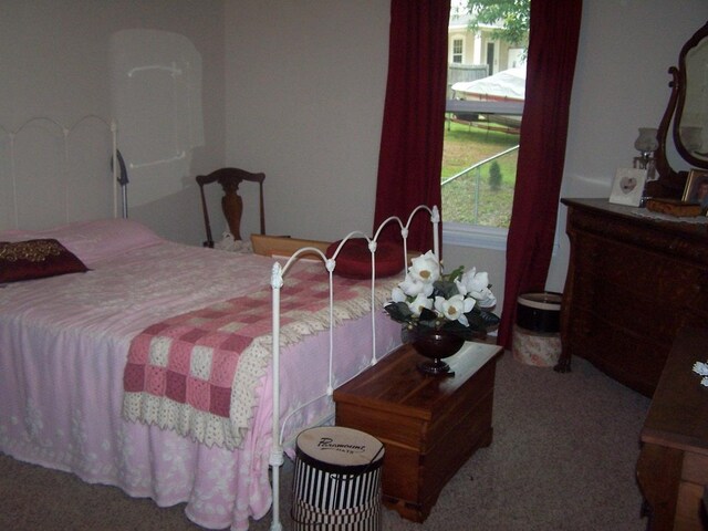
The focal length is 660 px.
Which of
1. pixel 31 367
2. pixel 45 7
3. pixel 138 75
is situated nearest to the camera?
pixel 31 367

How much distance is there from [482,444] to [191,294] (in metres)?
1.41

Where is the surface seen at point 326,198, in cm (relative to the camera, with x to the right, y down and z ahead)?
(-20, -48, 479)

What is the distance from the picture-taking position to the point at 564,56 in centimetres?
378

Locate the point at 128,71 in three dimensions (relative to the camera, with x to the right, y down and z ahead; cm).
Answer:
(-138, -119, 405)

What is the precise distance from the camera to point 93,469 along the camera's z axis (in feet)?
8.12

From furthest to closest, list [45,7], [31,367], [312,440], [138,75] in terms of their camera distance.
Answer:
[138,75]
[45,7]
[31,367]
[312,440]

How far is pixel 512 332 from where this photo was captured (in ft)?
13.5

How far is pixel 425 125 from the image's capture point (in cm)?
419

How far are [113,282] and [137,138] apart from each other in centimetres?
151

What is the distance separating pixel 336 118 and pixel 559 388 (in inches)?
92.2

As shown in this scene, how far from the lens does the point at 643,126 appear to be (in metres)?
3.81

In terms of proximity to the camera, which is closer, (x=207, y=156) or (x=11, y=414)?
(x=11, y=414)

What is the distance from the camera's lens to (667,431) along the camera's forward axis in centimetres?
147

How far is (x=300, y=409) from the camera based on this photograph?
90.6 inches

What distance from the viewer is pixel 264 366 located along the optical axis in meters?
2.11

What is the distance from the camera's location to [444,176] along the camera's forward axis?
454cm

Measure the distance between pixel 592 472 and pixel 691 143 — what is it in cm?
183

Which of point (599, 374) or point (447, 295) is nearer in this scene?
point (447, 295)

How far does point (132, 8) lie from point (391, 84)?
65.1 inches

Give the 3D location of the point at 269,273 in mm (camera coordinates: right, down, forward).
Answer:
(-410, 40, 3215)

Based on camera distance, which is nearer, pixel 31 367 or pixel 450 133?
pixel 31 367

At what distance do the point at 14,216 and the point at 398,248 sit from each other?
2042mm
